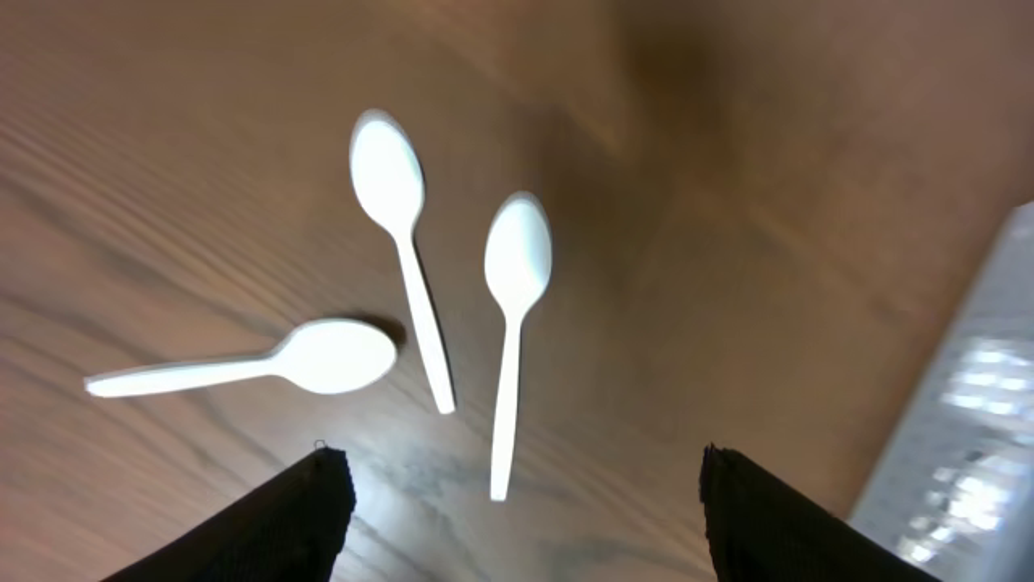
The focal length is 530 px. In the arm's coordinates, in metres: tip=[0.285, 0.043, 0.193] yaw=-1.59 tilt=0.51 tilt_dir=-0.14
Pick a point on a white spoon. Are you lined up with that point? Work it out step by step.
White spoon: pixel (385, 167)
Spot straight below the gripper: (494, 370)
Gap right in the picture ~ -0.063 m
Gap up in the picture ~ 0.112 m
Picture right, in the arm's axes = (cos(yaw), sin(yaw)) = (cos(-1.59), sin(-1.59)) = (-0.019, -1.000)
Picture up, in the arm's axes = (-sin(yaw), cos(yaw)) = (1.000, -0.019)
Move = gap right * picture right + gap up * picture up = -0.063 * (-0.019, -1.000) + 0.112 * (1.000, -0.019) = (0.113, 0.061) m
Goal = tip + move = (0.285, 0.043) + (0.113, 0.061) = (0.398, 0.104) m
Distance to move = sqrt(0.113**2 + 0.061**2) = 0.128 m
Lined up (within 0.02 m)? 0.128 >= 0.02, so no
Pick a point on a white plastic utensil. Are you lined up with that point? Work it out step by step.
White plastic utensil: pixel (335, 354)
Spot straight below the gripper: (494, 370)
Gap right in the picture ~ -0.086 m
Gap up in the picture ~ 0.008 m
Picture right, in the arm's axes = (cos(yaw), sin(yaw)) = (cos(-1.59), sin(-1.59)) = (-0.019, -1.000)
Picture up, in the arm's axes = (-sin(yaw), cos(yaw)) = (1.000, -0.019)
Move = gap right * picture right + gap up * picture up = -0.086 * (-0.019, -1.000) + 0.008 * (1.000, -0.019) = (0.010, 0.086) m
Goal = tip + move = (0.285, 0.043) + (0.010, 0.086) = (0.295, 0.129) m
Distance to move = sqrt(0.010**2 + 0.086**2) = 0.087 m
Lined up (within 0.02 m)? 0.087 >= 0.02, so no
